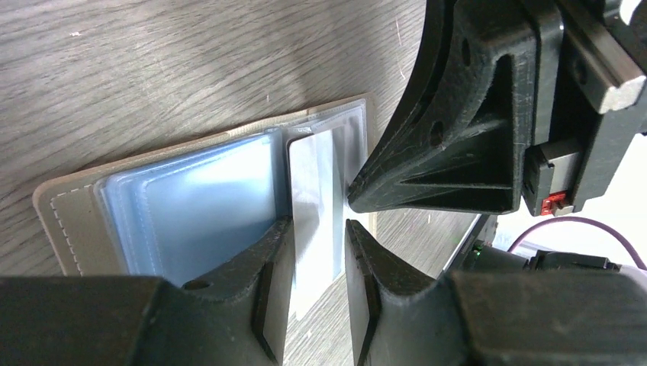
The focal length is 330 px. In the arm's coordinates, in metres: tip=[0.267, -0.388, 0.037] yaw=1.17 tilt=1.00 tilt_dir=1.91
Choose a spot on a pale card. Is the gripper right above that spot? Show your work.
Pale card: at (315, 191)
Going straight down, the gripper lands at: (297, 217)
Gap right in the image ≈ 0.012 m
Gap up in the image ≈ 0.010 m
Image right, in the arm's axes = (cos(yaw), sin(yaw)) = (cos(1.17), sin(1.17)) = (0.390, 0.921)
Image up, in the arm's axes = (-sin(yaw), cos(yaw)) = (-0.921, 0.390)
Move = gap right · image right + gap up · image up = 0.012 · (0.390, 0.921) + 0.010 · (-0.921, 0.390) = (-0.005, 0.015) m
Target = tip + move = (0.267, -0.388) + (-0.005, 0.015) = (0.262, -0.373) m
Distance to move = √((-0.005)² + 0.015²) = 0.016 m
Lined up (within 0.02 m)? 0.016 < 0.02, so yes
